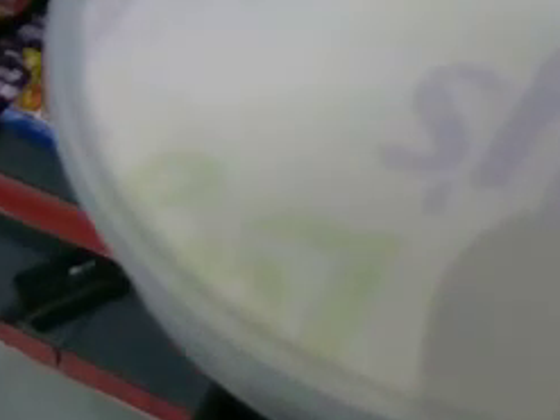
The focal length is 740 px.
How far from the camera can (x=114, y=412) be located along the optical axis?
1.226 m

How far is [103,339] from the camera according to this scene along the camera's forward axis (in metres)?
1.217

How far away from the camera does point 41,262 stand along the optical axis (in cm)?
127.6

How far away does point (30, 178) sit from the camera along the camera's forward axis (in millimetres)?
870

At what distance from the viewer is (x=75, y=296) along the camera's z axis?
121.6 cm

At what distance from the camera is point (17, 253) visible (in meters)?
1.304

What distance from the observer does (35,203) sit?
0.870 m

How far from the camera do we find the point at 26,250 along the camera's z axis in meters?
1.304
